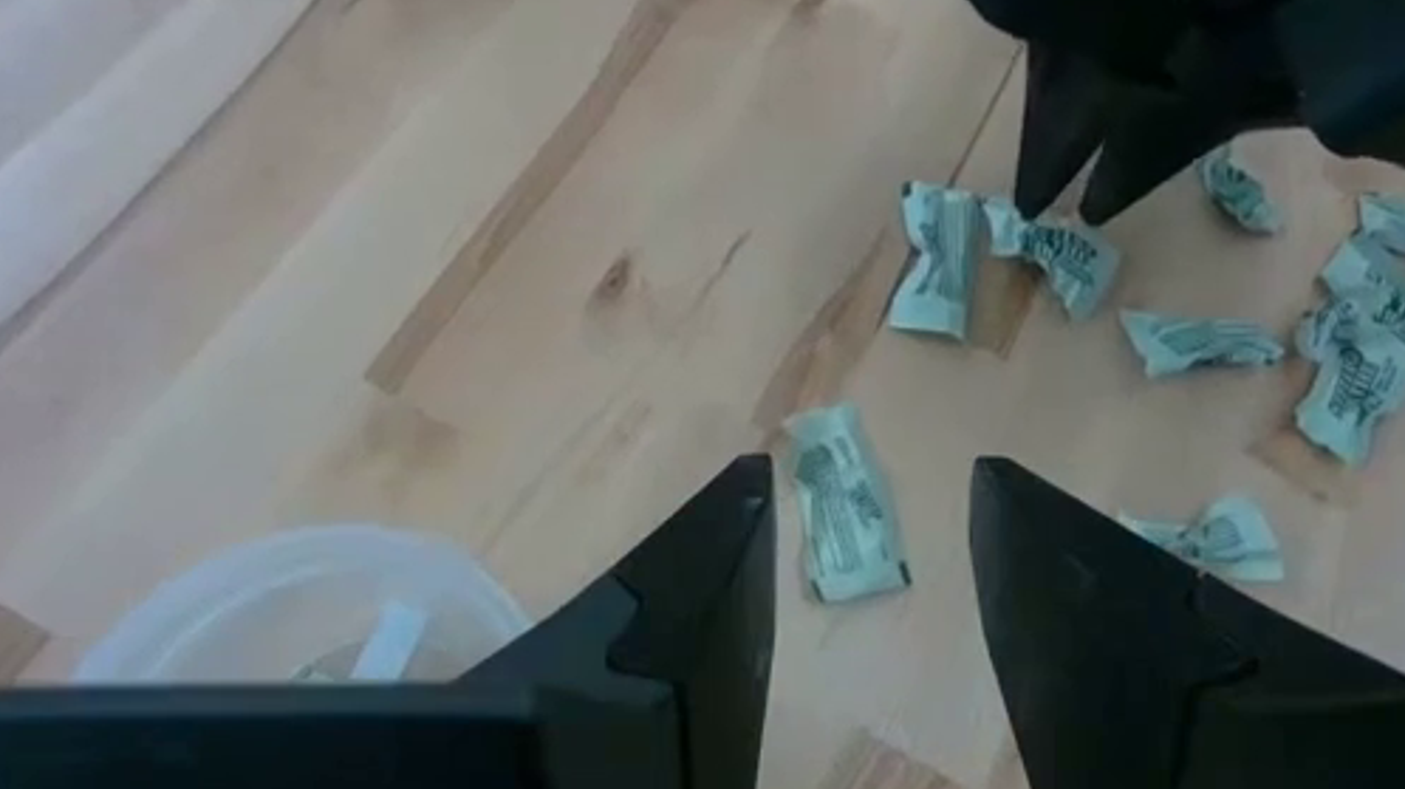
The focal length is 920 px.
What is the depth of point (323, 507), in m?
0.26
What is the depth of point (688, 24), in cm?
34.5
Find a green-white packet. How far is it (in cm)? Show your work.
Pixel: (857, 569)
Opposite edges: (823, 410), (862, 596)
Span in pixels = sqrt((862 - 823)^2 + (596 - 410)^2) = 190 px
Physical span ≈ 5.8 cm
Depth = focal length * physical span / span in pixels = 920 * 5.8 / 190 = 28.1 cm
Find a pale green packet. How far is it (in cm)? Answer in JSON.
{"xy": [1177, 343], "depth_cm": 31.5}
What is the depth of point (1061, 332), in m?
0.32
